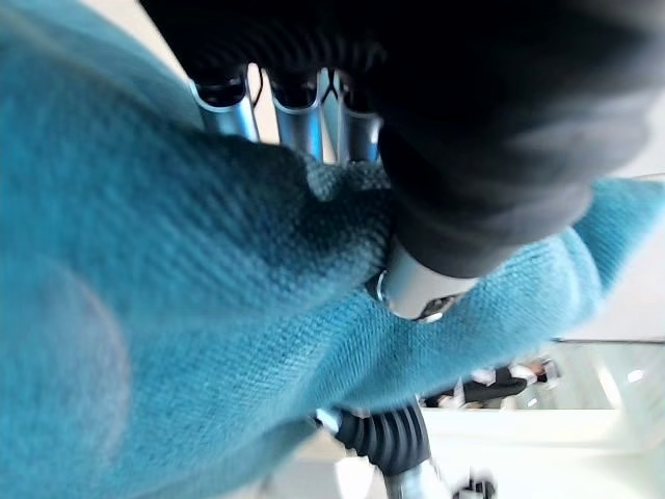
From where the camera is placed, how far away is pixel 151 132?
6.9 cm

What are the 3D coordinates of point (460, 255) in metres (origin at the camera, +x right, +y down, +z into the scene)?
(0.028, -0.003, 0.075)

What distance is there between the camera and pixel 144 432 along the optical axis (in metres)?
0.104

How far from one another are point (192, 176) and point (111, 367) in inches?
2.22

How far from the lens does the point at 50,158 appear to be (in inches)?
2.52

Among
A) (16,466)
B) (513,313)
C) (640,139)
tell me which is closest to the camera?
(640,139)

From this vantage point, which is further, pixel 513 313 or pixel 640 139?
pixel 513 313

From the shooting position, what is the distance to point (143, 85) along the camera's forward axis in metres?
0.086

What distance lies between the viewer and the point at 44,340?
0.241 ft

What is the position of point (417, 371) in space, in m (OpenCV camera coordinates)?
(0.031, 0.042, 0.131)

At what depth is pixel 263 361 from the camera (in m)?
0.106

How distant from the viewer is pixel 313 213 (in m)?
0.088

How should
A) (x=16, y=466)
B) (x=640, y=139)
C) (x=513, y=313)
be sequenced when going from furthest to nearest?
1. (x=513, y=313)
2. (x=16, y=466)
3. (x=640, y=139)

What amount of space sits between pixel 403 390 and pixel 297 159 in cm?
10.1

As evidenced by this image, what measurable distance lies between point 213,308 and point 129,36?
97mm

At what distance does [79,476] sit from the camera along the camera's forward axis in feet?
0.311

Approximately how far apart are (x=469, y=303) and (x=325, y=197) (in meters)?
0.068

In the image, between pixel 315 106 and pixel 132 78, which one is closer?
pixel 132 78

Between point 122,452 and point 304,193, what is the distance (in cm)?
9.8

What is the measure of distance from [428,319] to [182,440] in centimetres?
9.3

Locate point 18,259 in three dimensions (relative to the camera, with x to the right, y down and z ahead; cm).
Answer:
(-6.6, -0.2, 6.6)

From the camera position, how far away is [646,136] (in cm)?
5.4
